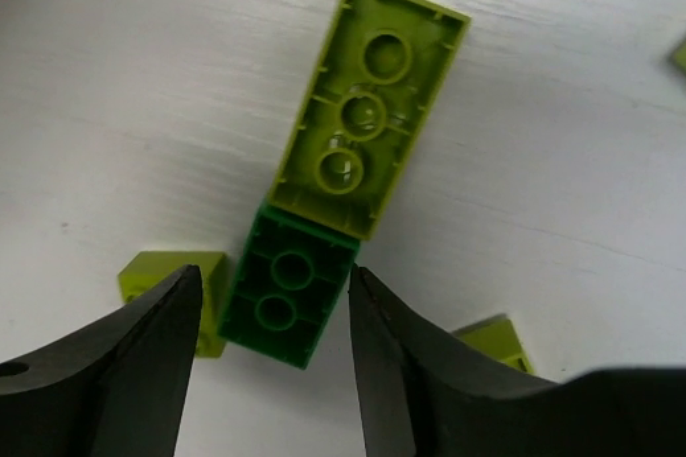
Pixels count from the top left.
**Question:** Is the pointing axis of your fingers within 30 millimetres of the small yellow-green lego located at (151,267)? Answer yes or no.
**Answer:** No

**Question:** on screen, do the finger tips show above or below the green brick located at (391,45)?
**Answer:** Below

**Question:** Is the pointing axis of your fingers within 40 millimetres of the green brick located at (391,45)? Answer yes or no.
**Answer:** No

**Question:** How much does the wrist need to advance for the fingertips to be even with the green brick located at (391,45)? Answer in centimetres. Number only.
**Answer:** 3.5

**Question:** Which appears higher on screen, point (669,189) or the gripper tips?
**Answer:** Point (669,189)

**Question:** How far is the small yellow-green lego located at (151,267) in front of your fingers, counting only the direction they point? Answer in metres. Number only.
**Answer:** 0.016

